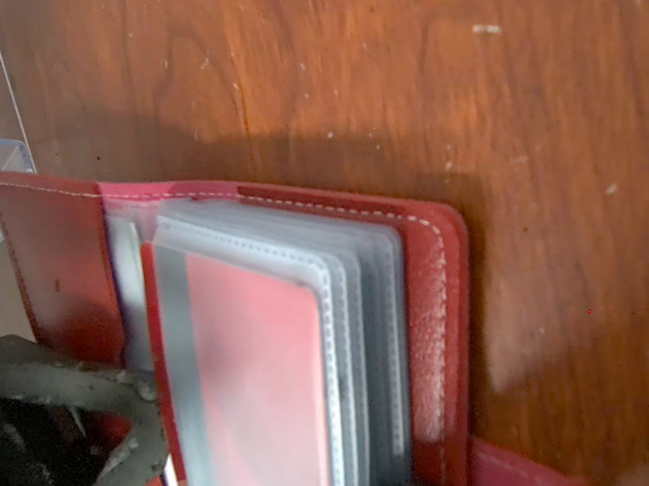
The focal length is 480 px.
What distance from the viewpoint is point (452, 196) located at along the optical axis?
0.081 metres

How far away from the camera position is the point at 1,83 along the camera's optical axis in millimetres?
235

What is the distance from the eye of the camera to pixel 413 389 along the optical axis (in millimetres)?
86

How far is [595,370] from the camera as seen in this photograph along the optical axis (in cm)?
6.9

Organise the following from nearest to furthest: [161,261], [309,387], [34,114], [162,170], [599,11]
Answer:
[599,11]
[309,387]
[161,261]
[162,170]
[34,114]

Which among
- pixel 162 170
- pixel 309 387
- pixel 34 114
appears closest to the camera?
pixel 309 387

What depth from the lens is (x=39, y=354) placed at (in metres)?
0.145

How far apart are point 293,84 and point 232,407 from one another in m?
0.063

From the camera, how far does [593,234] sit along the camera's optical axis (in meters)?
0.065

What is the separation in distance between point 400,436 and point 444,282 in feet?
0.092

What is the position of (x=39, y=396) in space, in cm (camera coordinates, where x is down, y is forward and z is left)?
(3.7, 13.8, 7.1)

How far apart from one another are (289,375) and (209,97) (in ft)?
0.238

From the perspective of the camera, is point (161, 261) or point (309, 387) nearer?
point (309, 387)

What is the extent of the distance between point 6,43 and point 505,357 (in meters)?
0.232

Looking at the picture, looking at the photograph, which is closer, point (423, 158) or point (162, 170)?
point (423, 158)

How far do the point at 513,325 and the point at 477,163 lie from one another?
0.086ft

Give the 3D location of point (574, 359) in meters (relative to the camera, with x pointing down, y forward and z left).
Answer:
(0.017, 0.071, -0.039)

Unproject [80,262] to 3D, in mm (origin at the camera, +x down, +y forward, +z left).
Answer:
(5, 146, 65)

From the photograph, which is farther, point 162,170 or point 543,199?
point 162,170

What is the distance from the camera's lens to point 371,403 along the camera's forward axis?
83mm

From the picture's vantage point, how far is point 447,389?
82mm

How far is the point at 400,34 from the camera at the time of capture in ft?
0.272

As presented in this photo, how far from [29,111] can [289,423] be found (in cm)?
18.9
